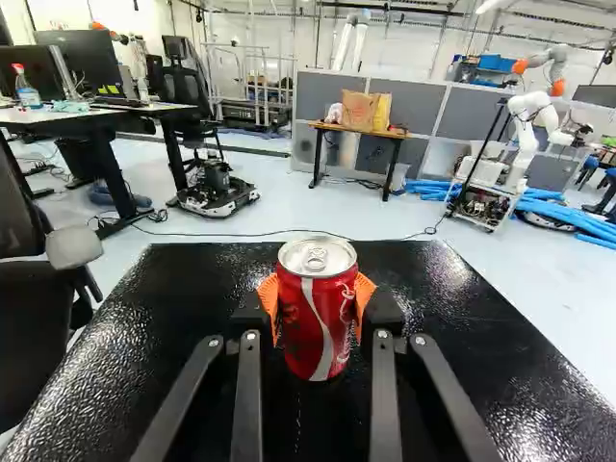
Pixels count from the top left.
Seen from the camera, the brown bag seen at (358, 105) lies at a depth of 79.9 inches.
Side to side, the width of the brown bag seen at (358, 105) is about 11.3 inches.
The distance from the camera to the red can seen at (318, 267) is 6.1 inches.
